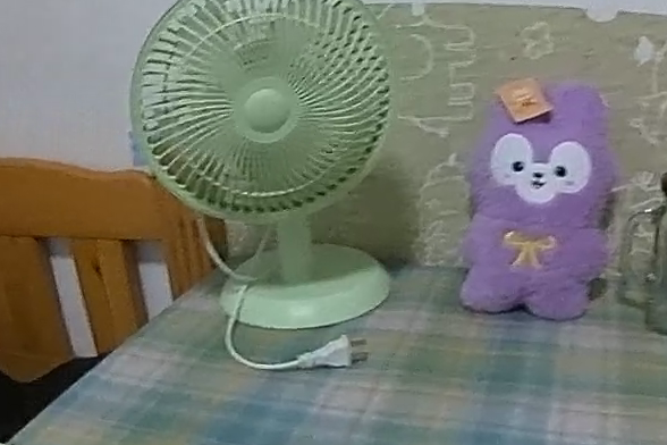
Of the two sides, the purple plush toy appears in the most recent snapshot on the right.
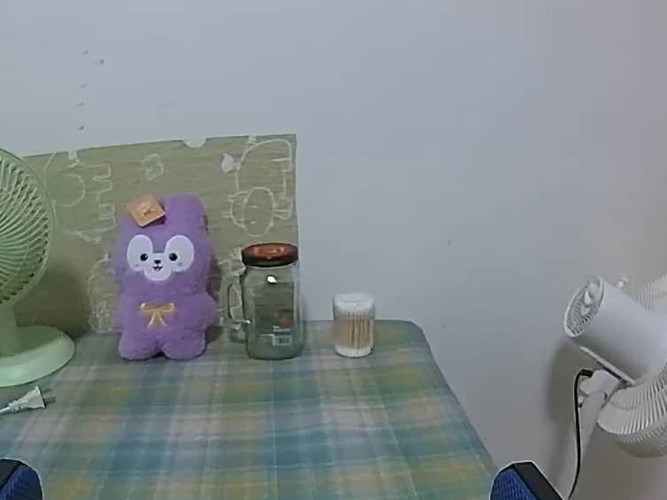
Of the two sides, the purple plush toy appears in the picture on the left.
